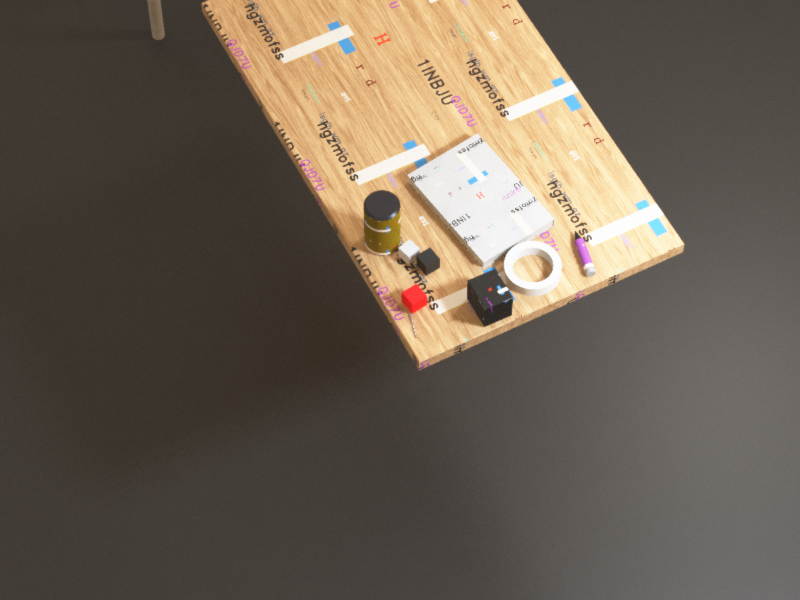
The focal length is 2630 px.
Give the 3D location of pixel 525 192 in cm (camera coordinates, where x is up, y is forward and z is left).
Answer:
(19.8, 482.9, -23.1)

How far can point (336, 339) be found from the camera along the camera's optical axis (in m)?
5.43

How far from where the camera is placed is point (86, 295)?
549.3cm

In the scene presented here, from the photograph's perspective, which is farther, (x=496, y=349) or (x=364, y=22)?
(x=496, y=349)

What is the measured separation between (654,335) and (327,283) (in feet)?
2.27

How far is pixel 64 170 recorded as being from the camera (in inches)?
222.94

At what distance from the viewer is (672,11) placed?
588.7cm

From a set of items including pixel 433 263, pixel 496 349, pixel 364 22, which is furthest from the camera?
pixel 496 349

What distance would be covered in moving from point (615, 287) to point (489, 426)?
42.8 cm

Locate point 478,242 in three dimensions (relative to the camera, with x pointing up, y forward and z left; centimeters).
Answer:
(10.4, 477.1, -14.3)

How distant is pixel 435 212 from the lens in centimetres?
483.1

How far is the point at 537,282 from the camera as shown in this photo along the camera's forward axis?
4723 millimetres

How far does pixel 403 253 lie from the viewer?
4.76m

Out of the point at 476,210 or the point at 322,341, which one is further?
the point at 322,341

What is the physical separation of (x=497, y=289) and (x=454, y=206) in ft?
0.73

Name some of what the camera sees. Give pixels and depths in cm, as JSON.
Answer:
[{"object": "cube", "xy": [408, 251], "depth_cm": 475.6}]

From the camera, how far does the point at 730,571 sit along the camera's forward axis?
16.891 ft

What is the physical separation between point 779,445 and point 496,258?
2.859ft
